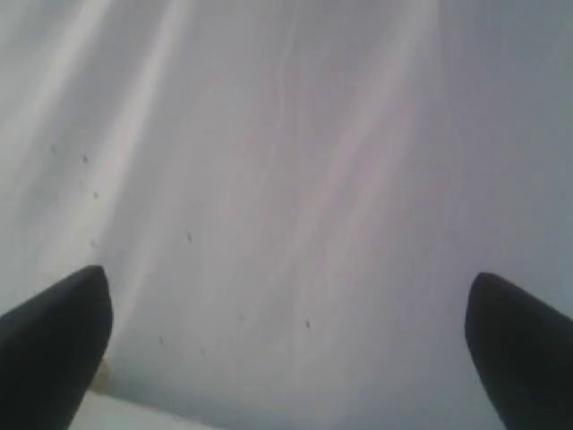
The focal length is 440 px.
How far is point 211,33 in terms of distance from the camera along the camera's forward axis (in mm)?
564

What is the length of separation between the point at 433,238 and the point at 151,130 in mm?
378

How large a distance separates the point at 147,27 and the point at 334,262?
392mm

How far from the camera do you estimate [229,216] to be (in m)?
0.551

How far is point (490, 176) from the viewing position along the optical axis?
462mm

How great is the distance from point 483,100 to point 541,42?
0.078m

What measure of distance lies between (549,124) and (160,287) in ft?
1.615

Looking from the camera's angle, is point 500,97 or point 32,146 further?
point 32,146

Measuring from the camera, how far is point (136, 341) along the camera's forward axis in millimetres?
603

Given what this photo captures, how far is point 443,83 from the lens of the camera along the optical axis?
1.572 feet

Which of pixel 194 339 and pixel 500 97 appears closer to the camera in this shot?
pixel 500 97

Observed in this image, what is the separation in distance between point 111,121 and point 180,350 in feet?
1.060

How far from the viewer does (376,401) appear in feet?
1.651

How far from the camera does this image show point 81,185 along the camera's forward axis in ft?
2.060

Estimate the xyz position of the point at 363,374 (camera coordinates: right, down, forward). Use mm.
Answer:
(88, 207, 507)

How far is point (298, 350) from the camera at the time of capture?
1.742 ft

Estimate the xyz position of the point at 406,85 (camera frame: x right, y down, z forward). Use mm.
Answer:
(133, -119, 488)

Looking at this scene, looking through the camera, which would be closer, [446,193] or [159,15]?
[446,193]

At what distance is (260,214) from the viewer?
0.538 metres

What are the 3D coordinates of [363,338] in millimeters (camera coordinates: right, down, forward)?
(89, 165, 505)

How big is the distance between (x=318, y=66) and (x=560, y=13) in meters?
0.250
